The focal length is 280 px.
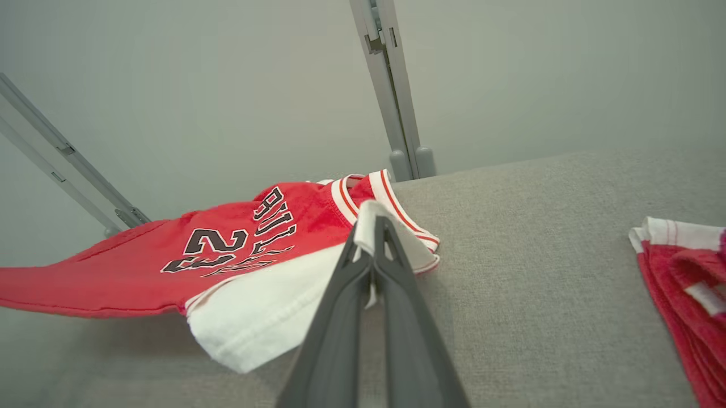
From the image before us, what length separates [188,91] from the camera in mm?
678

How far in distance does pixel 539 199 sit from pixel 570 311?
0.126 meters

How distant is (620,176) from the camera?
0.901 ft

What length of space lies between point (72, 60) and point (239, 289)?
2.993ft

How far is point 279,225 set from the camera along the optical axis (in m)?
0.337

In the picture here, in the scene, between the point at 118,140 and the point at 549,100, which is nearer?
the point at 549,100

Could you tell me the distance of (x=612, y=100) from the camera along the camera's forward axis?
1.756ft

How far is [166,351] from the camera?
264mm

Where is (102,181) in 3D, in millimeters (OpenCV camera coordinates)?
(-879, -73, 922)

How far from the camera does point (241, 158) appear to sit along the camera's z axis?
78.8cm

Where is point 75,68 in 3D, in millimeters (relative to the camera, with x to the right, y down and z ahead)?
(-725, -341, 671)

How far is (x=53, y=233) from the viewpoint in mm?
742

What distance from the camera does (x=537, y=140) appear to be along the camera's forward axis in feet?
2.029

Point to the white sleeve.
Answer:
(368, 223)

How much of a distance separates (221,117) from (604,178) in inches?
30.35

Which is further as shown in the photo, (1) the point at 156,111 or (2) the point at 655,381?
(1) the point at 156,111

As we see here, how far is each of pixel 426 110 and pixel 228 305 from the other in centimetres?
58.1

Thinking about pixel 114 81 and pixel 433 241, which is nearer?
pixel 433 241
